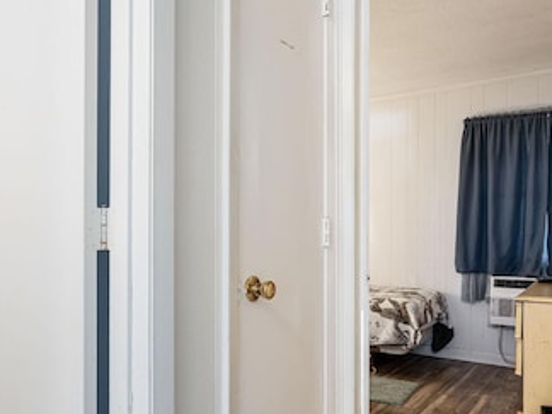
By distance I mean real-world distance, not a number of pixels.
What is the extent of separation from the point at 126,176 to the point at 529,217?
4.47m

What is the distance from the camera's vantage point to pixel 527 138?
15.6ft

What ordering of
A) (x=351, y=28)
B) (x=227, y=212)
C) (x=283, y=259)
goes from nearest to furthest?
(x=227, y=212), (x=283, y=259), (x=351, y=28)

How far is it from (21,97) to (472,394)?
3678 millimetres

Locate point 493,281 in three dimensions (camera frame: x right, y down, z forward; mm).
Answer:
(1991, 715, 4762)

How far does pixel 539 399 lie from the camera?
2647mm

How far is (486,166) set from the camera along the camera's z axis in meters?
4.87

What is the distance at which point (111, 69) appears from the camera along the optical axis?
3.64 ft

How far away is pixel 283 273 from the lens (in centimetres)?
143

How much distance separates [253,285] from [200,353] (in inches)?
9.2

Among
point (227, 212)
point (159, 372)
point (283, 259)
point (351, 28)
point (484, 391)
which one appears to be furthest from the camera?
point (484, 391)

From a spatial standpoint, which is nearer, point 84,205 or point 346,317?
point 84,205

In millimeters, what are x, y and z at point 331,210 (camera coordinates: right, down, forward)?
(178, 18, 1685)

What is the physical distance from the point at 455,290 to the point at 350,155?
372 centimetres

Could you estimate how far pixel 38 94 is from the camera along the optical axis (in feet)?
3.82

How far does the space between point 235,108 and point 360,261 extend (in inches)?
29.1

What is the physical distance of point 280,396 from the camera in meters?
1.39

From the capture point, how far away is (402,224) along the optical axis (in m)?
5.31

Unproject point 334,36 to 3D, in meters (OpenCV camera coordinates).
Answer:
(0.19, -0.55, 1.76)

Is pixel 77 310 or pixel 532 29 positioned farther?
pixel 532 29

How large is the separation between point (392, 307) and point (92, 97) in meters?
3.55

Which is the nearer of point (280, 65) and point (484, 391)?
point (280, 65)

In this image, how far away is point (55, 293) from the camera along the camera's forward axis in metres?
1.07
